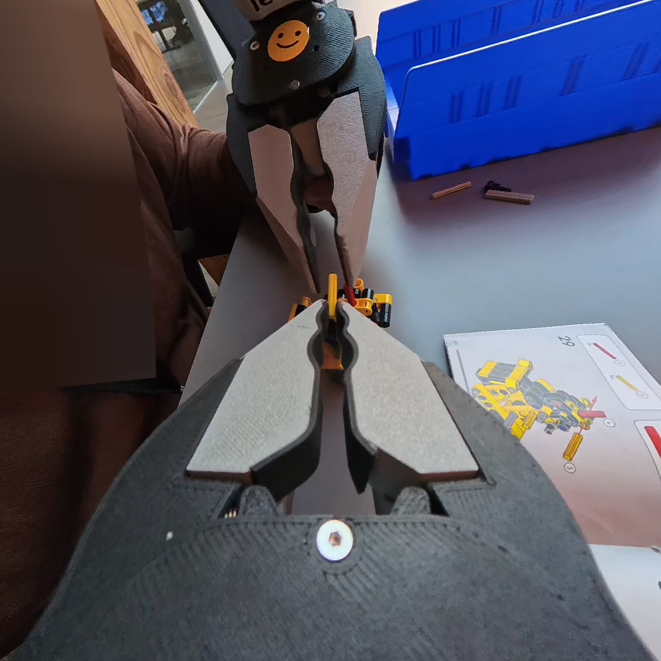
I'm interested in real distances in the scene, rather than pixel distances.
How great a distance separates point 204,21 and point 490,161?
4851 mm

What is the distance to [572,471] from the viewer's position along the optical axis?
14.0 centimetres

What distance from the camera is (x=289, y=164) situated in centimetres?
16.6

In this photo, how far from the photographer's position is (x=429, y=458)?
0.218 ft

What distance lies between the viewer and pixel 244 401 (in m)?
0.081

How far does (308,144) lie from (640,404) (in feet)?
0.770

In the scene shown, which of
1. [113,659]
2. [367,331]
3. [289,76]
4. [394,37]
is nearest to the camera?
[113,659]

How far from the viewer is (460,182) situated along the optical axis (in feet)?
1.027

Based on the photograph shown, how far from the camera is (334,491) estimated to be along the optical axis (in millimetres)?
175

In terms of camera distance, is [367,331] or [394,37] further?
[394,37]

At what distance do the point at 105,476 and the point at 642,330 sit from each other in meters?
0.379

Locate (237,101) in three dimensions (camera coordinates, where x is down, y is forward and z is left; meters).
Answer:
(-0.135, 0.180, 0.055)

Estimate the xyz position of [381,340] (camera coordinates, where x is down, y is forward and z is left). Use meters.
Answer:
(0.004, 0.106, -0.018)

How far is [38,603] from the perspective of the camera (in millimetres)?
199

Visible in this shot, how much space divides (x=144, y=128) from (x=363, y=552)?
398 millimetres

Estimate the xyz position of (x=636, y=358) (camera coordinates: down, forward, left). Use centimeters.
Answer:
(1.6, 17.1, -17.4)

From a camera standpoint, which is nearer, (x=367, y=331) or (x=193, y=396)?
(x=193, y=396)

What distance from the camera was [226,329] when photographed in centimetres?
26.9

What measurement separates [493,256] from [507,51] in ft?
0.511

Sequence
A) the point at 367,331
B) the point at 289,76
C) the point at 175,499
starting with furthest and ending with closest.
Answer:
1. the point at 289,76
2. the point at 367,331
3. the point at 175,499

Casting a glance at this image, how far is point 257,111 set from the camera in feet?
0.580

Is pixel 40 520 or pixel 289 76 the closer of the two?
pixel 289 76

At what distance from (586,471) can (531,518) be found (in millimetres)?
120
